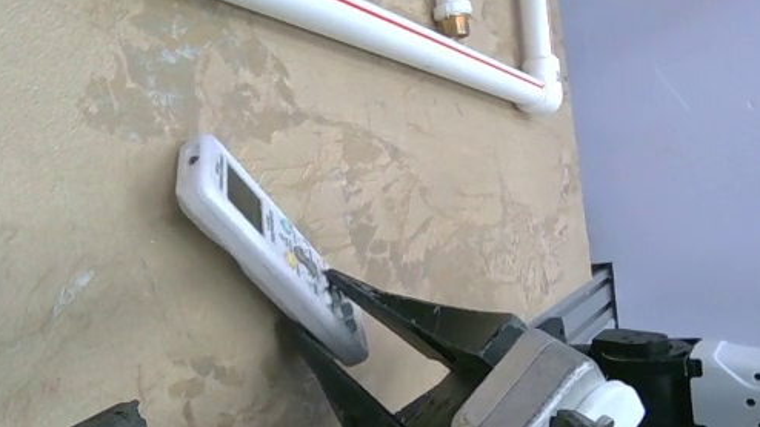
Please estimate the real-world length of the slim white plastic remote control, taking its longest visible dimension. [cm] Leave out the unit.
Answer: 13.0
